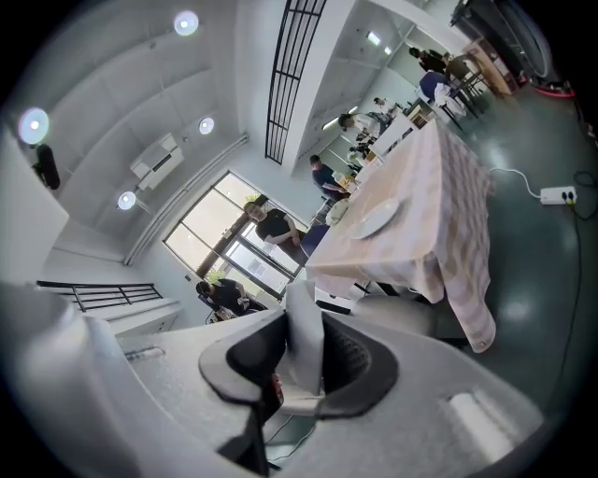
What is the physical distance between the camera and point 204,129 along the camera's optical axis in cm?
302.2

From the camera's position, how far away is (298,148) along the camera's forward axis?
12.920 ft

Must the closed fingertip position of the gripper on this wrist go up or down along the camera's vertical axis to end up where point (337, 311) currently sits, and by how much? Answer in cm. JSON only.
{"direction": "down", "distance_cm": 31.8}

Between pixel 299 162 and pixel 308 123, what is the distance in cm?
184.9

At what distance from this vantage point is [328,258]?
20.77 inches

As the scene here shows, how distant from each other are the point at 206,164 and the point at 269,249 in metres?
3.485

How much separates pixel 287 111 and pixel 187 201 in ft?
13.252

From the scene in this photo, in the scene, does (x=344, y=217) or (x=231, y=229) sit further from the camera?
(x=231, y=229)

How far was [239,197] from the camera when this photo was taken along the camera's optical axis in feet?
14.548

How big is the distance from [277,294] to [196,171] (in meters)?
4.680

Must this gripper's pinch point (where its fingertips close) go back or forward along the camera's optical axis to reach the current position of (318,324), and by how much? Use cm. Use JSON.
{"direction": "back", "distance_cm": 2.8}

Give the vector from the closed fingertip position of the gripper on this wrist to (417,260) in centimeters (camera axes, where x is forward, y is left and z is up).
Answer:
(6.3, -17.7, 2.1)

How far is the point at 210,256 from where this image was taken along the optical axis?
12.788 feet

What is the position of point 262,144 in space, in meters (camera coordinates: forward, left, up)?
(4.429, 1.353, 3.395)

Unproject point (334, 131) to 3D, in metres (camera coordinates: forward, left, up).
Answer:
(4.849, -1.430, 4.385)

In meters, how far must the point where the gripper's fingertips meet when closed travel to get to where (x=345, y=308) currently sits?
0.692

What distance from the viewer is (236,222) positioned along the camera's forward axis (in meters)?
4.242

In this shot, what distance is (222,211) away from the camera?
13.865 ft

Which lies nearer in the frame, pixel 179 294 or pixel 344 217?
pixel 344 217

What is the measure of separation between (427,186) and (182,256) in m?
5.279

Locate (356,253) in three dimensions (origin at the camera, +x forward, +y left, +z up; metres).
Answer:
(0.355, -0.149, -0.039)

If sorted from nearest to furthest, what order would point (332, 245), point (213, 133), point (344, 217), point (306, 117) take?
point (332, 245)
point (344, 217)
point (306, 117)
point (213, 133)

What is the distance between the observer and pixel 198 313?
3270mm

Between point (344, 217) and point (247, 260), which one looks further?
point (247, 260)

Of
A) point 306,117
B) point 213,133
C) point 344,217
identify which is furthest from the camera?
point 213,133

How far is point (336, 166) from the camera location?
519.5 centimetres

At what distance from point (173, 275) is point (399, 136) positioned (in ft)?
17.860
